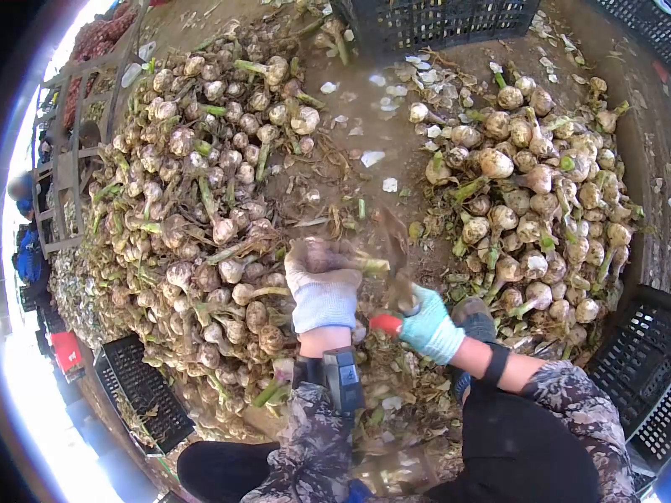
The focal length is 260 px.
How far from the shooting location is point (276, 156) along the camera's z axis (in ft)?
1.738

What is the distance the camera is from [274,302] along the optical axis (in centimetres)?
47.3

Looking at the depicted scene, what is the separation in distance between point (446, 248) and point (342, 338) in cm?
28.5

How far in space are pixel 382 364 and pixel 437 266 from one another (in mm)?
210

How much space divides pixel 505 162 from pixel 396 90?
273 millimetres

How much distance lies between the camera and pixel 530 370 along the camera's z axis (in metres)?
0.212

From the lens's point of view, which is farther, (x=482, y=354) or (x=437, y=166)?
(x=437, y=166)

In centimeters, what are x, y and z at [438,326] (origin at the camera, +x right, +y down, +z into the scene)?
(11.9, 8.9, 27.8)

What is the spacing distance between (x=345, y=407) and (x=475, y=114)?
1.786ft

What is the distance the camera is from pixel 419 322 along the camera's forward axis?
27.9 cm

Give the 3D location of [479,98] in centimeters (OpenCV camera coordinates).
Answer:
(28.4, -33.0, 41.0)

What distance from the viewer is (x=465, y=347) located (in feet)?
0.863

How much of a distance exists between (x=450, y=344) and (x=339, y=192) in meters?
0.342

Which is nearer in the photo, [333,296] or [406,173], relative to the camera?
[333,296]

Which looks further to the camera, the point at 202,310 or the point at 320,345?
the point at 202,310

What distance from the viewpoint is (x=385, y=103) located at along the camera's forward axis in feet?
1.489

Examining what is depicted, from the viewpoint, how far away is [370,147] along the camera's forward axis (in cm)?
47.3

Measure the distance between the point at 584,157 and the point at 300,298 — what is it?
1.709 ft

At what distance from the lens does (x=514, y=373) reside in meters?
0.222

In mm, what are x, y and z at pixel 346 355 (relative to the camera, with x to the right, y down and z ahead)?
(8, 100, 236)

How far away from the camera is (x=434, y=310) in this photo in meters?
0.286
